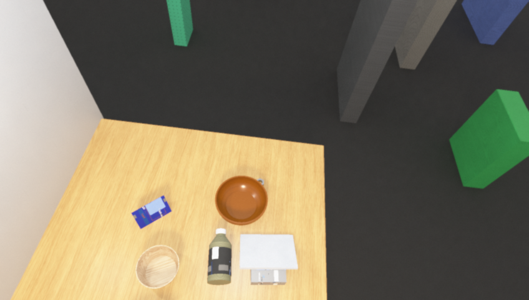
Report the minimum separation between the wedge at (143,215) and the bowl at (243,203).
14.2cm
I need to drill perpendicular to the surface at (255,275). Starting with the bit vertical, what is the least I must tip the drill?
0 degrees
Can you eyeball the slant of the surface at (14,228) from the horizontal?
90 degrees
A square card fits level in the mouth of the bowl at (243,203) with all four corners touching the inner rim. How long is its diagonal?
15.5cm
